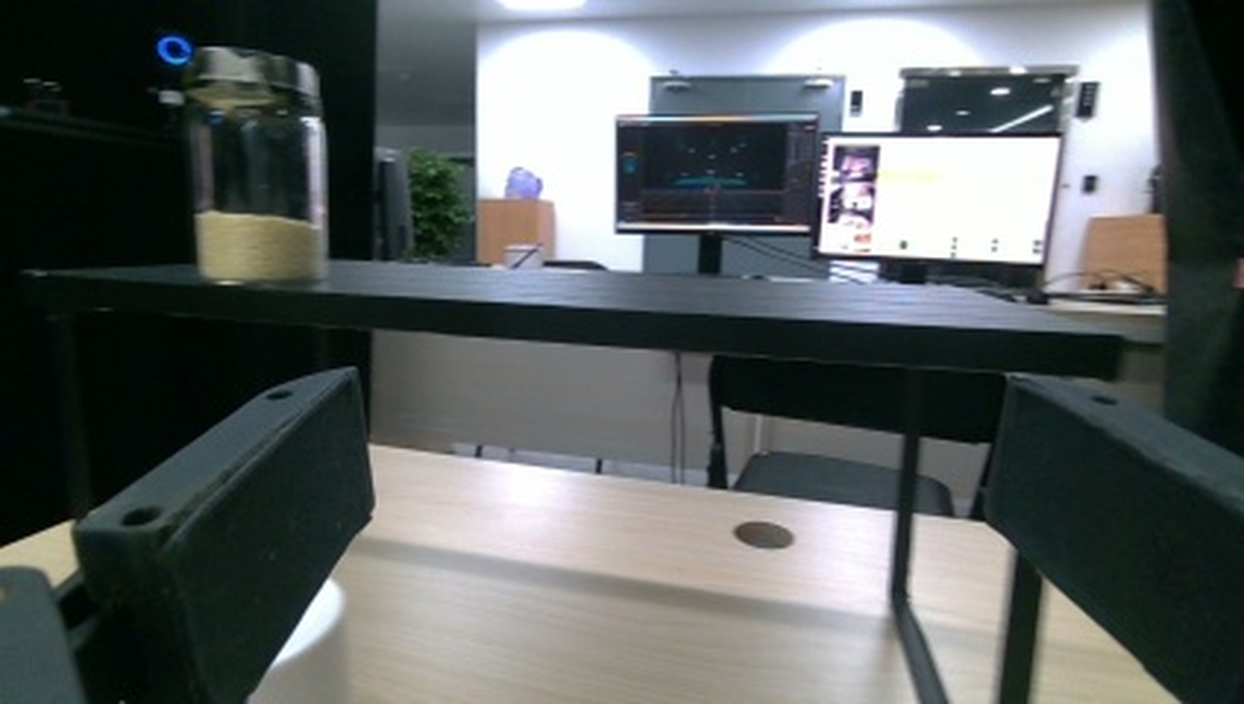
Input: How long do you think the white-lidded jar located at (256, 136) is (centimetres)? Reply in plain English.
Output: Looks like 10.3 centimeters.
